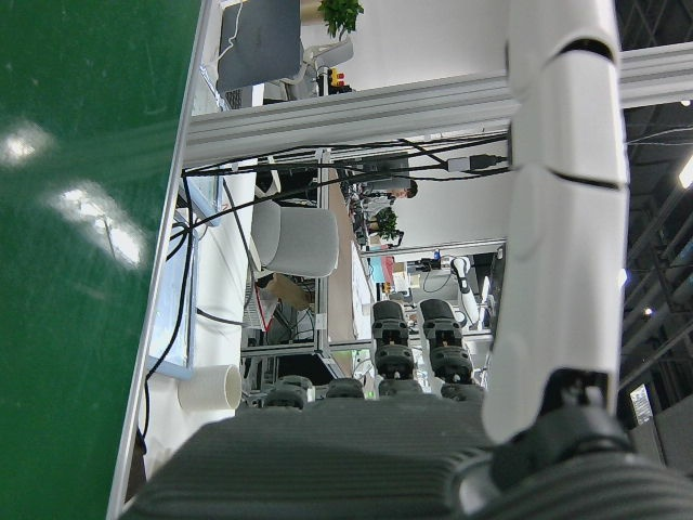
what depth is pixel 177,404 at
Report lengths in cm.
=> 89.8
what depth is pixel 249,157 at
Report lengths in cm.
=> 60.8
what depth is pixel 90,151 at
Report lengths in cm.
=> 30.6
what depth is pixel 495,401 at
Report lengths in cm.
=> 8.0
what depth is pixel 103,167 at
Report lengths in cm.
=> 31.7
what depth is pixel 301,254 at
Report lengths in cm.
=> 200.6
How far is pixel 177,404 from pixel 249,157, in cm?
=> 51.3
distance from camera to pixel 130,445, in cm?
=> 31.6
